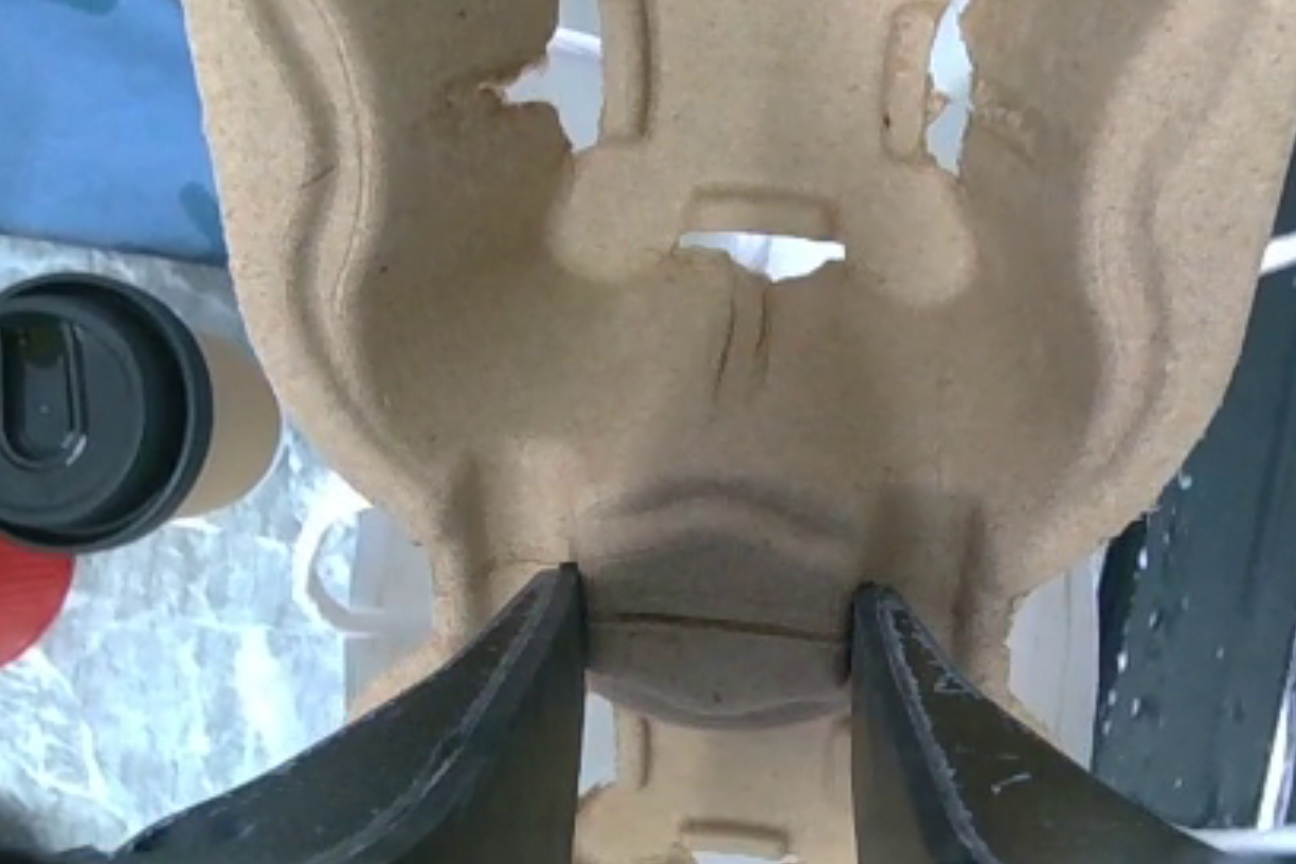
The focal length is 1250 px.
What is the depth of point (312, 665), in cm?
47.3
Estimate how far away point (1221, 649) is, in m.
0.454
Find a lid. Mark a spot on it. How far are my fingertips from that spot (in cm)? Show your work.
Where the fingertips would meet: pixel (727, 613), depth ≈ 14.9 cm
Lid: pixel (71, 385), depth ≈ 37.5 cm
Forward = object depth - fingertip depth = 37.5 - 14.9 = 22.6 cm
Right of the fingertips ≈ -20.9 cm
Down from the fingertips ≈ -4.2 cm
Straight-line distance = √(forward² + right² + down²) = √(22.6² + (-20.9)² + (-4.2)²) = 31.1 cm
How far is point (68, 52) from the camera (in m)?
0.475
